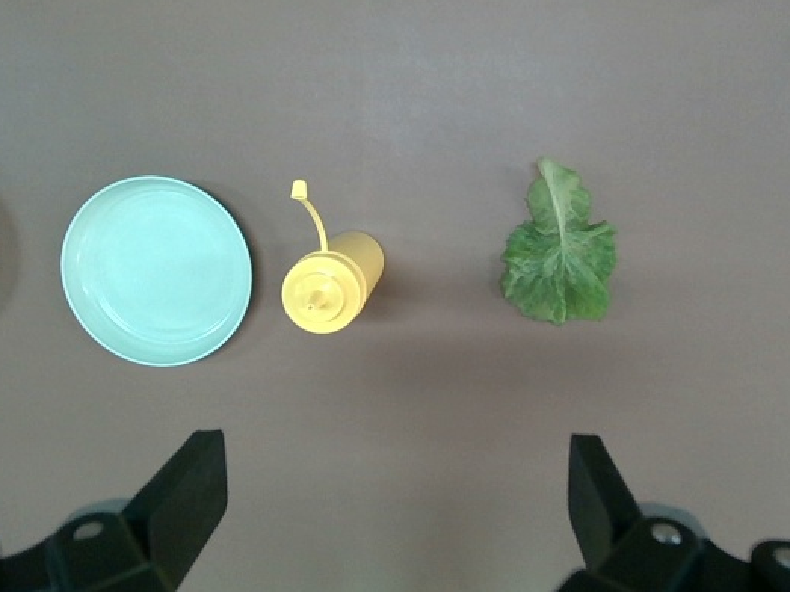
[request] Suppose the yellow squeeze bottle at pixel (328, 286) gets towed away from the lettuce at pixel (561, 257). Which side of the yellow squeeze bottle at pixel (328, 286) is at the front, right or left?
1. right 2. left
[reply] 2. left
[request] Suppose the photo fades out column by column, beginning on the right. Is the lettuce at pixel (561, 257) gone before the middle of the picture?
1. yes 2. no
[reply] 1. yes
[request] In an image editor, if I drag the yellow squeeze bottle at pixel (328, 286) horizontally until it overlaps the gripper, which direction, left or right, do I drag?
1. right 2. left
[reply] 1. right
